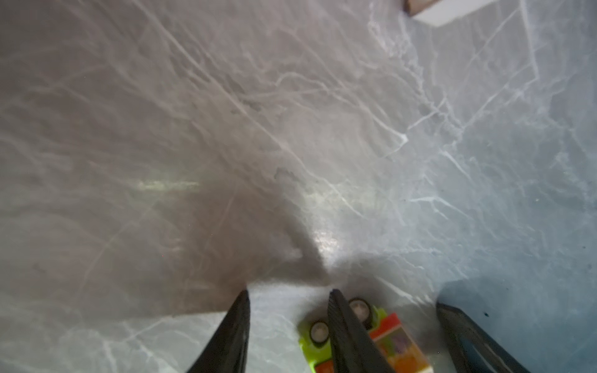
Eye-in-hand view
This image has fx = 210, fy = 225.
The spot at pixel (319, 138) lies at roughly 0.08 meters from the camera.
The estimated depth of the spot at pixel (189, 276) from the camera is 0.09 meters.
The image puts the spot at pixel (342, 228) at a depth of 0.10 meters.
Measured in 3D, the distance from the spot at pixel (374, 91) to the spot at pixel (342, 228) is 0.06 meters.
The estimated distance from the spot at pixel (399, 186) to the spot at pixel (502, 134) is 0.06 meters.
